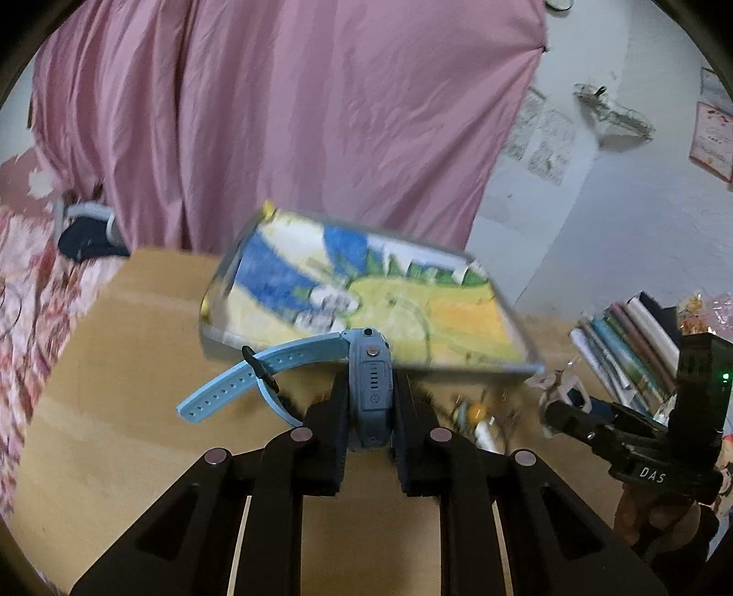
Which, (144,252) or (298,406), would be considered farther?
(144,252)

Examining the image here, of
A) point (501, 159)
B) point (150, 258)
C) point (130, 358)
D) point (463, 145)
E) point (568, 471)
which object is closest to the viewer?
point (130, 358)

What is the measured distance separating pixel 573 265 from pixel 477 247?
430 mm

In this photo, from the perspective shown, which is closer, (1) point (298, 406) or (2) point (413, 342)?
(1) point (298, 406)

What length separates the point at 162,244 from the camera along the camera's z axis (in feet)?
1.927

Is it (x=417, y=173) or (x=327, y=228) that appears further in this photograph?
(x=417, y=173)

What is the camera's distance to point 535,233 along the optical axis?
0.983 m

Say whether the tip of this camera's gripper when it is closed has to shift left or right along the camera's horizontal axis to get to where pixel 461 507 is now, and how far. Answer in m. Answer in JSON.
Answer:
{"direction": "right", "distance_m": 0.020}

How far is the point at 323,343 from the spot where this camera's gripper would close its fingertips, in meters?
0.031

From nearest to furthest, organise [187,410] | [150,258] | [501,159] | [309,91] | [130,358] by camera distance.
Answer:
[187,410], [130,358], [150,258], [309,91], [501,159]

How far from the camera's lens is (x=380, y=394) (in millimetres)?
110

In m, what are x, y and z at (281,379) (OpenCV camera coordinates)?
(-0.071, 0.057, 0.218)

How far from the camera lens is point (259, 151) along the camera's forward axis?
67.5cm

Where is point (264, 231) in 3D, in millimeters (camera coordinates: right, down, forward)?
(-143, -108, 359)

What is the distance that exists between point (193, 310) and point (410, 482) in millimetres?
258

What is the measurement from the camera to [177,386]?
17.8 cm

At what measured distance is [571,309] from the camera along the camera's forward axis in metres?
0.907

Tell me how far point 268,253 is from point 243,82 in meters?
0.609

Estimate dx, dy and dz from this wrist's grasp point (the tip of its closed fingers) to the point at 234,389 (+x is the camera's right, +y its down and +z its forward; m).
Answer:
(-0.070, 0.007, 0.000)

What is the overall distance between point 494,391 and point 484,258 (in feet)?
2.906

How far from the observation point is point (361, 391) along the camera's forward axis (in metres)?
0.111

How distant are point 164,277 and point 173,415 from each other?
0.172m

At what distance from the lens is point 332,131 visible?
0.657m

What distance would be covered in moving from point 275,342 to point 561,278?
3.811ft

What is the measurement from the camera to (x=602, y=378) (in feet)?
1.181

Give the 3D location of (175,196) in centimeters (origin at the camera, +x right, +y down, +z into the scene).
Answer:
(-51.5, -30.2, 57.7)

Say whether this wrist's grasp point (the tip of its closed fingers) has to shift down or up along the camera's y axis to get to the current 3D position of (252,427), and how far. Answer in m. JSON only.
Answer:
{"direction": "down", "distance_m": 0.051}
